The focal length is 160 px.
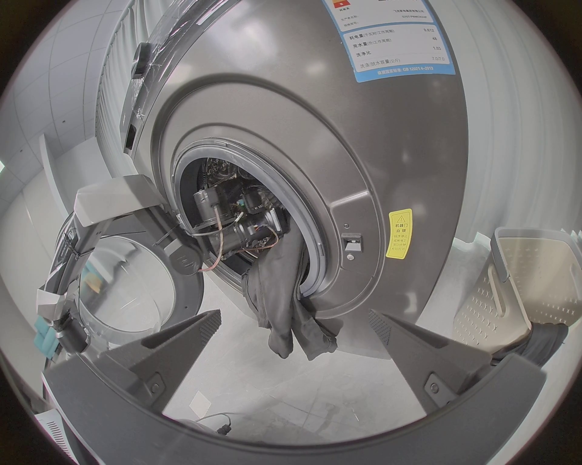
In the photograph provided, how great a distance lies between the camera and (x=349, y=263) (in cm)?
18.1

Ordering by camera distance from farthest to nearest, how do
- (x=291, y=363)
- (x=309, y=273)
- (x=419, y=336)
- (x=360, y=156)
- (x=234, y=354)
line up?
(x=234, y=354) > (x=291, y=363) > (x=309, y=273) > (x=360, y=156) > (x=419, y=336)

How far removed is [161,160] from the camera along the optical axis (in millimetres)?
231

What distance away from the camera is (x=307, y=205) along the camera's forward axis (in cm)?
15.7

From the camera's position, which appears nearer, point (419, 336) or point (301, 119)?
point (419, 336)

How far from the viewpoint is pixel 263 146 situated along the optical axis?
0.460ft

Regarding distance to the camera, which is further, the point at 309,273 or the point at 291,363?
the point at 291,363

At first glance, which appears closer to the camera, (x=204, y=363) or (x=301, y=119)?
(x=301, y=119)

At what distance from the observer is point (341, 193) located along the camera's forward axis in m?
0.13

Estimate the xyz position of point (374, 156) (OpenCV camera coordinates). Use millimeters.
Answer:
(60, -54, 98)

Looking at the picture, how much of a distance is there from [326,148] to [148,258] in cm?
43.8

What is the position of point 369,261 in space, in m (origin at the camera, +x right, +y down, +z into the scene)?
(0.087, 0.032, 0.161)

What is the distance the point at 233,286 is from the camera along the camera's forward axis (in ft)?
1.44

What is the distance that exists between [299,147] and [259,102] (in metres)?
0.05

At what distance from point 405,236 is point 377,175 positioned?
0.201ft

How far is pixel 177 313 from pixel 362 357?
57.3cm

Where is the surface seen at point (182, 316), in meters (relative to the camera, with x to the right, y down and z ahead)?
(-0.321, 0.250, 0.371)

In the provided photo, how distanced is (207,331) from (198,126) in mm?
214

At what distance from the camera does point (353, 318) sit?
0.25 metres

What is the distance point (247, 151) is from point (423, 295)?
26.0cm

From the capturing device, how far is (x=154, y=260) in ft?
1.01

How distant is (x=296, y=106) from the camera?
0.327 feet

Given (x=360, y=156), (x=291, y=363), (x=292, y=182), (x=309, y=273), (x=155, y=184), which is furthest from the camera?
(x=291, y=363)
